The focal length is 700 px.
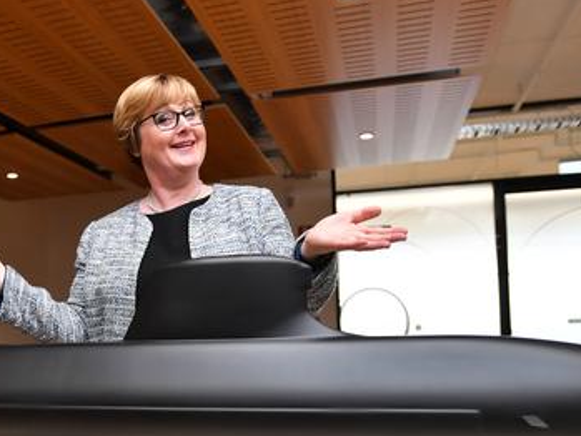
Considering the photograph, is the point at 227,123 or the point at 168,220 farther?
the point at 227,123

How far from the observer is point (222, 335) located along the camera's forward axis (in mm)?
701

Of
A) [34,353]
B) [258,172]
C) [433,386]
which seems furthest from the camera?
[258,172]

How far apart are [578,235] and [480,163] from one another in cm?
102

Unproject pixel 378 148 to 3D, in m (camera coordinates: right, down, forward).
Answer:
(0.61, -0.48, 4.99)

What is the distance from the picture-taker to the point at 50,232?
6.54 meters

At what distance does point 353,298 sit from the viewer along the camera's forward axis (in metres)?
6.48

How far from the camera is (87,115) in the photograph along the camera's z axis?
3808 millimetres

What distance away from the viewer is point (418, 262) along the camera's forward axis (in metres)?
6.44

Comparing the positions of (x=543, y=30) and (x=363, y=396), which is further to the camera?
(x=543, y=30)

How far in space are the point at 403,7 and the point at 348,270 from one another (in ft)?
13.3

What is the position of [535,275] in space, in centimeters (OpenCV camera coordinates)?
(211, 50, 627)

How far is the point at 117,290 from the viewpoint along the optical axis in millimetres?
1168

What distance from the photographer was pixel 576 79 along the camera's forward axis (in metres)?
5.70

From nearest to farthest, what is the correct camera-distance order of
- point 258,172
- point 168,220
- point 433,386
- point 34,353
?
point 433,386, point 34,353, point 168,220, point 258,172

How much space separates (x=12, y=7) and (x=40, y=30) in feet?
0.68

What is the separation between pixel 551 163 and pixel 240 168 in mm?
2790

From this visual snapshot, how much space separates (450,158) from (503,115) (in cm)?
56

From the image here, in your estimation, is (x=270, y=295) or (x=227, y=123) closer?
(x=270, y=295)

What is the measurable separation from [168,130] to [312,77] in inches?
88.7

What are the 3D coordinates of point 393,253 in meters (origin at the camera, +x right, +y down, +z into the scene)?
(0.93, 0.33, 6.50)

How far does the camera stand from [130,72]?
124 inches

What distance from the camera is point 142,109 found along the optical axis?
1.19m
